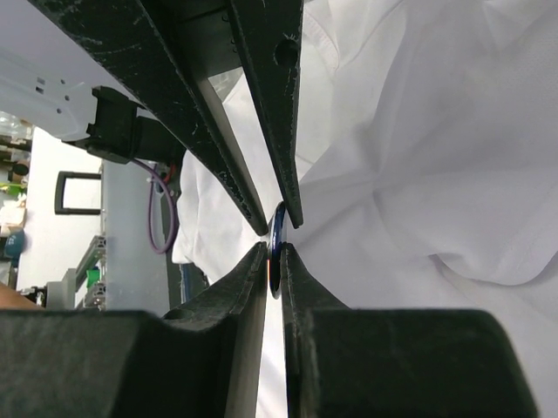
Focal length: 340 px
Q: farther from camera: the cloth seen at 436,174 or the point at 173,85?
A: The cloth seen at 436,174.
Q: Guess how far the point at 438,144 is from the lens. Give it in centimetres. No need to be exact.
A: Approx. 21 cm.
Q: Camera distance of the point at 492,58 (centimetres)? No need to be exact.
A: Approx. 19 cm.
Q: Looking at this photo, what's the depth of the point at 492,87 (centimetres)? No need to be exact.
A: Approx. 19 cm.
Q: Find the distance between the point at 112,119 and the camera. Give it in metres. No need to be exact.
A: Approx. 0.44 m.
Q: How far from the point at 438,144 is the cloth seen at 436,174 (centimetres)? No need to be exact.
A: Approx. 2 cm.
